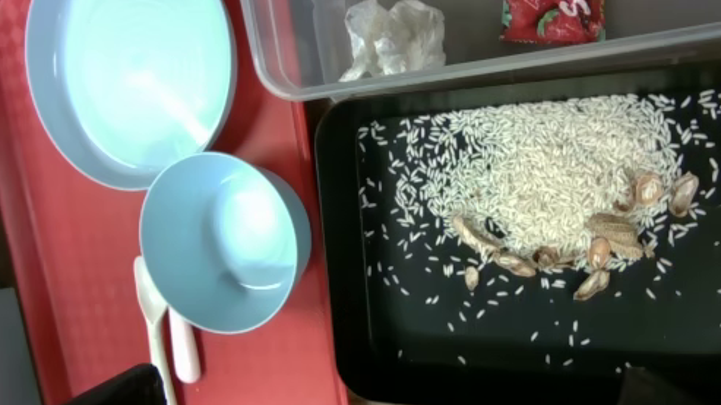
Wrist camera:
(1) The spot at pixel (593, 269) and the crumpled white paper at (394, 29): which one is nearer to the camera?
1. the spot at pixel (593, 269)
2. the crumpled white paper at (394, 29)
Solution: 2
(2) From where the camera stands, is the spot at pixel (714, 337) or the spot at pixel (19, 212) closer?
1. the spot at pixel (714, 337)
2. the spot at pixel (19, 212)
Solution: 1
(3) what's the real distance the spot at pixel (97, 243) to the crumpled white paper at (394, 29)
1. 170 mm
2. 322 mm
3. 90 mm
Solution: 2
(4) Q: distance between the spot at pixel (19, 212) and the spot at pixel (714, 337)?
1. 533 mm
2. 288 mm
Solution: 1
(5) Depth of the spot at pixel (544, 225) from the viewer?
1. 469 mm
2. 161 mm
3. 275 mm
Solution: 3
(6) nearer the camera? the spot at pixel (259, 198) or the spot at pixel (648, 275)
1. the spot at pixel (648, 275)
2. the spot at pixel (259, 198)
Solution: 1
